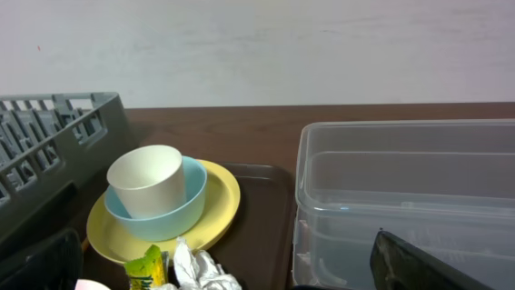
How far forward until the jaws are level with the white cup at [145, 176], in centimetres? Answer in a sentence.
The along-axis distance from the fingertips to the white cup at [145, 176] works out to 20.7 centimetres.
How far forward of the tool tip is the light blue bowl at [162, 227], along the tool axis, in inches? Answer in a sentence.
Projected onto the approach axis, the distance from the fingertips to the light blue bowl at [162, 227] comes to 6.7 inches.
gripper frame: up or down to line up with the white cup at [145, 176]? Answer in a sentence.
In gripper coordinates, the vertical direction toward the white cup at [145, 176] is down.
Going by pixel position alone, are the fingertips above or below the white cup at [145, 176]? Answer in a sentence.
The fingertips appear below the white cup at [145, 176] in the image.
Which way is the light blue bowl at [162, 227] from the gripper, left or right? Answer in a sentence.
Measured against the claw, the light blue bowl at [162, 227] lies left.
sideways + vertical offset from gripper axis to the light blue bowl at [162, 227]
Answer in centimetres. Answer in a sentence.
Aligning the claw with the light blue bowl at [162, 227] in the gripper's frame takes 6.4 centimetres left and 12.9 centimetres down.
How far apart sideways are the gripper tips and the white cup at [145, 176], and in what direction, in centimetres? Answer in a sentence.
The off-center distance of the white cup at [145, 176] from the gripper centerline is 8.5 centimetres left.
